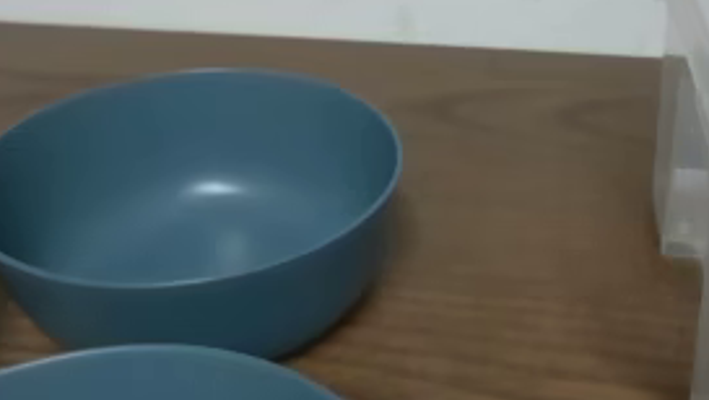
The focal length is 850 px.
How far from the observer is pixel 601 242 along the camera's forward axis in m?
0.40

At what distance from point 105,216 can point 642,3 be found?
37.0cm

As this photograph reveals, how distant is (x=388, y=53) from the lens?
59.2 centimetres

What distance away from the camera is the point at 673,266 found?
38.0 cm

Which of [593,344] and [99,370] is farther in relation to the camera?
[593,344]

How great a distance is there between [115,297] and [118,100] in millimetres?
138

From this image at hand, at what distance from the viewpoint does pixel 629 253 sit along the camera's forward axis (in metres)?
0.39

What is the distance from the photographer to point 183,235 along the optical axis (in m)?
0.41

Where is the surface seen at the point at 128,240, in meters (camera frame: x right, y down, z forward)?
(-0.100, 0.018, 0.408)

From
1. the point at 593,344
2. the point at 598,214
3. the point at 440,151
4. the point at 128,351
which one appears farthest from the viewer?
the point at 440,151

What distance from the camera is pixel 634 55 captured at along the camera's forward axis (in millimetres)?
578

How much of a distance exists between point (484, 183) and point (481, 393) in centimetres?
15.2

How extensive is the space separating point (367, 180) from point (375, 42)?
0.25 metres

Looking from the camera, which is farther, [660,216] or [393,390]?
[660,216]

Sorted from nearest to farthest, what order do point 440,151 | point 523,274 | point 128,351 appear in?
point 128,351 → point 523,274 → point 440,151

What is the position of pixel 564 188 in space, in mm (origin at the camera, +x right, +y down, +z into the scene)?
(113, -6, 440)

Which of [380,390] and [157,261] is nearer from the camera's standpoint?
[380,390]

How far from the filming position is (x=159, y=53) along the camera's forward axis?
0.60 m

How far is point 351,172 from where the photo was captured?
0.39 metres

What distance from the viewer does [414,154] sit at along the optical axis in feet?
1.56

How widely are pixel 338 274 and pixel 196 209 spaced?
0.397 feet

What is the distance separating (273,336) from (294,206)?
0.10 meters

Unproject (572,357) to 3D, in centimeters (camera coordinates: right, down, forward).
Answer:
(8.9, 6.4, 33.5)
